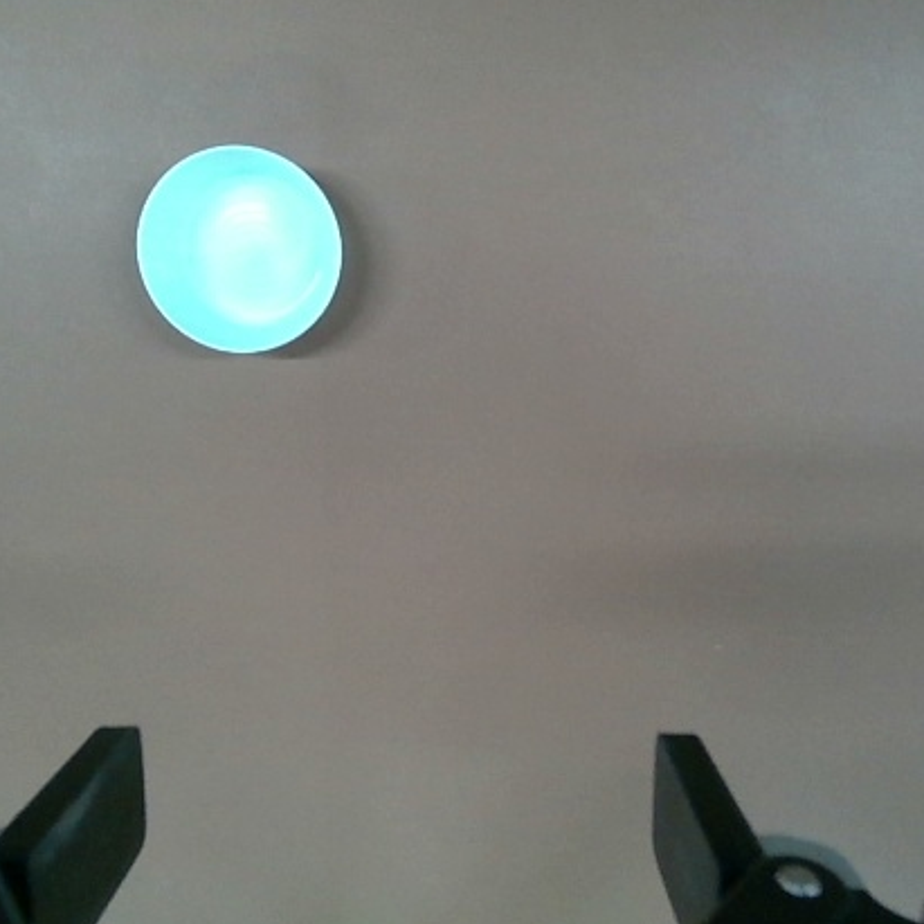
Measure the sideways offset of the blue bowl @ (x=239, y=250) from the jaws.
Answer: Left by 12.7 cm
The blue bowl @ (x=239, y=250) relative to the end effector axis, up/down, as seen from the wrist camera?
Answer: Up by 13.0 cm
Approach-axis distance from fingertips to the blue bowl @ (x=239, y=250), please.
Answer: 40.2 cm
